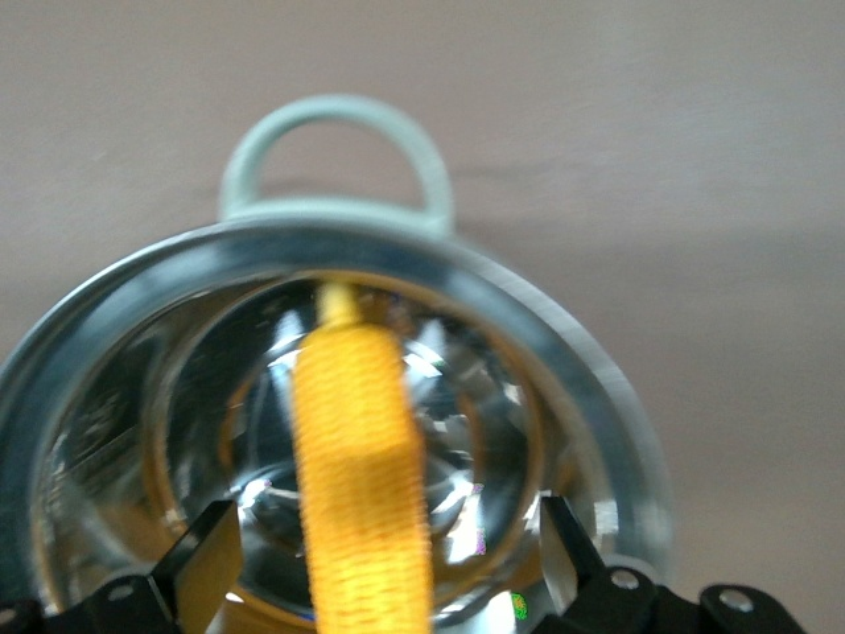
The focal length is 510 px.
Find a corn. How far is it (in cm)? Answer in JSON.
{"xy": [359, 443], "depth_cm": 18.0}
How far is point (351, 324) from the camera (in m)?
0.19
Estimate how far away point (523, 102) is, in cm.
26.6
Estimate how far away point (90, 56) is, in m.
0.27
